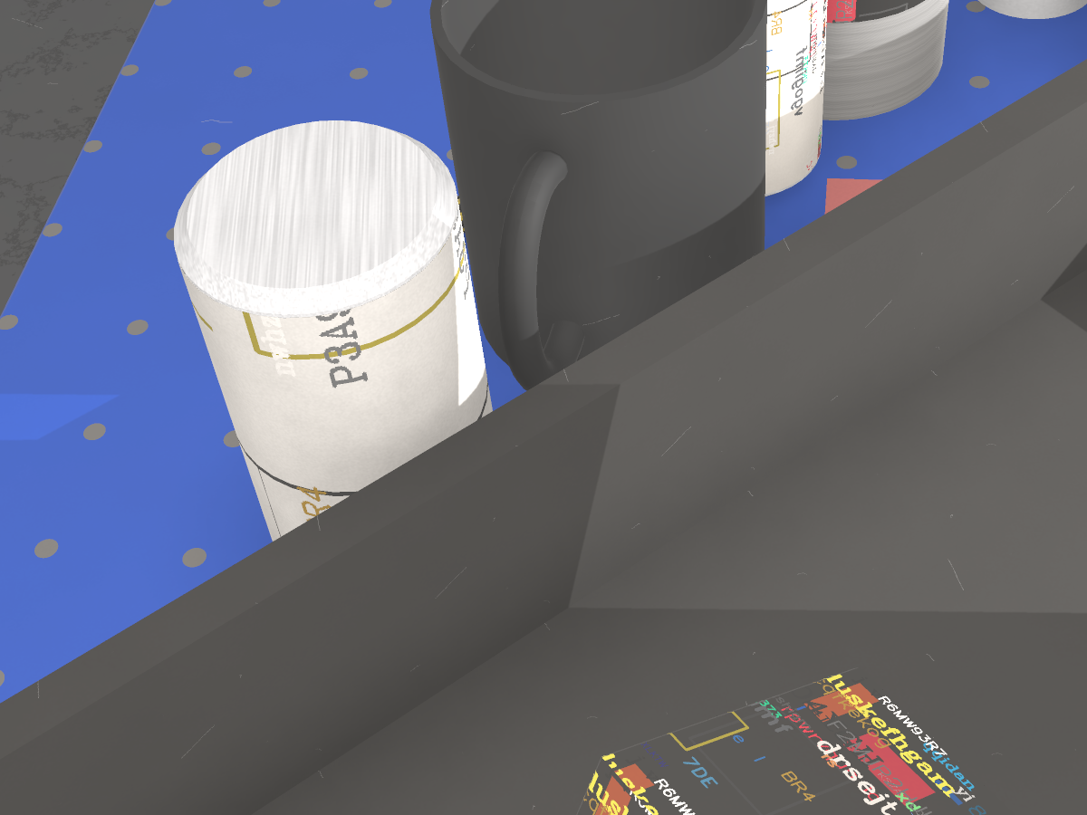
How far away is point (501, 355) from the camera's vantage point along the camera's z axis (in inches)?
20.45

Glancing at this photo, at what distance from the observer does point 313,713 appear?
411mm

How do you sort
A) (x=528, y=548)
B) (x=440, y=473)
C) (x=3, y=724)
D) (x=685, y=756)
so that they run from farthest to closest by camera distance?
1. (x=528, y=548)
2. (x=440, y=473)
3. (x=3, y=724)
4. (x=685, y=756)

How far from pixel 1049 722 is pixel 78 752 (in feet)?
0.754

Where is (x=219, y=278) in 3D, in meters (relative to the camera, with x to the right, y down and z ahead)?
(-0.072, -0.029, 0.377)

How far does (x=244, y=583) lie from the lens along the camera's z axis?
37.8cm

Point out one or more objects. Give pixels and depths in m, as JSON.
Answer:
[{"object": "can", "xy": [332, 308], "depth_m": 0.371}]

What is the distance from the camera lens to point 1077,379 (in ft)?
1.611

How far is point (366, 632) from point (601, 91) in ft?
0.673

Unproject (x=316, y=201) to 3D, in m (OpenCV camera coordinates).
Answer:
(-0.052, -0.047, 0.390)

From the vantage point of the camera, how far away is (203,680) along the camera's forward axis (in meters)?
0.378

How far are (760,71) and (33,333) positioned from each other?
25.0cm

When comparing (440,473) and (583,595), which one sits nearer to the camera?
(440,473)

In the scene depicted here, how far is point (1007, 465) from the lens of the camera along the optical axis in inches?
18.60

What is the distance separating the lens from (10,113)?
1.639 meters

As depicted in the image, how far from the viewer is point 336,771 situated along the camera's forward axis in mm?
426

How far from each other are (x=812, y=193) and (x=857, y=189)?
0.028m
